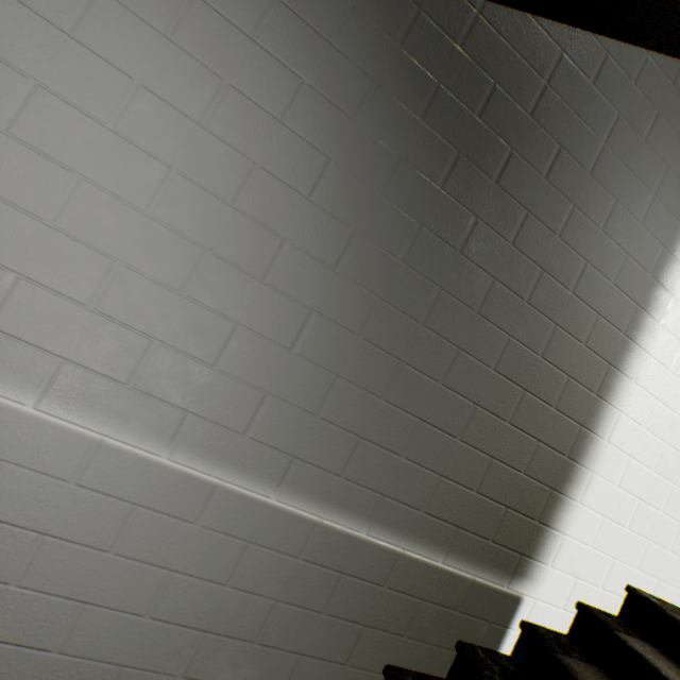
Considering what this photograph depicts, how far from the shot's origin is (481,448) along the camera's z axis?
58.1 inches

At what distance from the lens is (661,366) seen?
1771 mm

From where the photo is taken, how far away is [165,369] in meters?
1.09

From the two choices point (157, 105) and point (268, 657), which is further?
point (268, 657)

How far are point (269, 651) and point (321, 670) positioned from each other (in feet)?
0.80

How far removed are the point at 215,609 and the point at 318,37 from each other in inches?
79.1

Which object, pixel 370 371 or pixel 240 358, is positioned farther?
pixel 370 371

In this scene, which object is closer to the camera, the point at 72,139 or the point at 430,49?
the point at 72,139

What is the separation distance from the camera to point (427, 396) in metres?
1.38

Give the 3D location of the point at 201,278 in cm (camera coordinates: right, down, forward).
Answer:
(-45, -20, 111)

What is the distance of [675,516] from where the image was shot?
1889 millimetres

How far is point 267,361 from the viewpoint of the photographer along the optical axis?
119 centimetres

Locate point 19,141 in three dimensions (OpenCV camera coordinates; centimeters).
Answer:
(-89, -55, 95)

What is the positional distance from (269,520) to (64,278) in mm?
1024

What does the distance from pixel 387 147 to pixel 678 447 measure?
220 centimetres

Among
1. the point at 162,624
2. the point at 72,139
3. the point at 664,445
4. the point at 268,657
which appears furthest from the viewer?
the point at 664,445

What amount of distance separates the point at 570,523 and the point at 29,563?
7.11ft

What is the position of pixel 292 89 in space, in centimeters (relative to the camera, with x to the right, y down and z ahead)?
(-16, -84, 115)

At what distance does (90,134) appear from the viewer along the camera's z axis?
3.26 feet

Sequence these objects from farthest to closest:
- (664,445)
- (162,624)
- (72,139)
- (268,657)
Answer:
(664,445), (268,657), (162,624), (72,139)

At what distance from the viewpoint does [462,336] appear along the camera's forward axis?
141cm

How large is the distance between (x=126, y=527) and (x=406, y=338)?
1151 millimetres

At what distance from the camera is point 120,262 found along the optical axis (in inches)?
40.8
